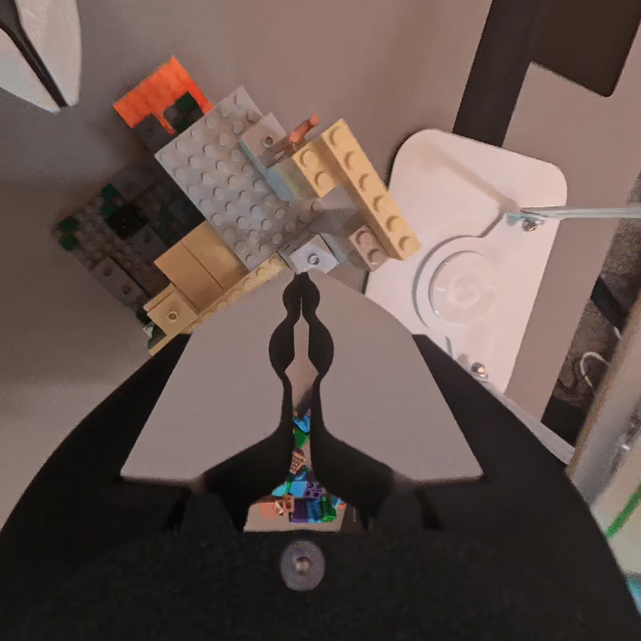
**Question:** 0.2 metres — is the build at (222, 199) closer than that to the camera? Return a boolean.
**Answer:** True

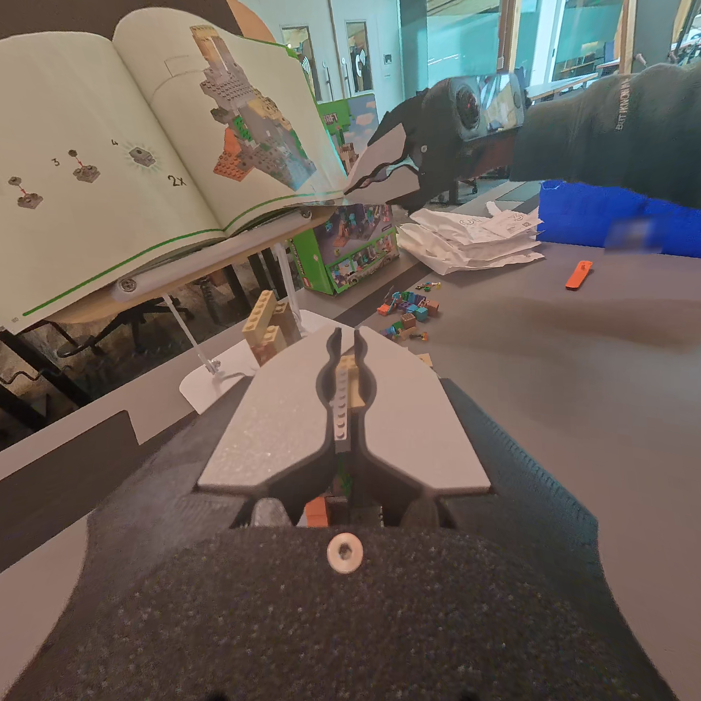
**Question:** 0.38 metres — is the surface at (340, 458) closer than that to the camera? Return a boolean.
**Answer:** True

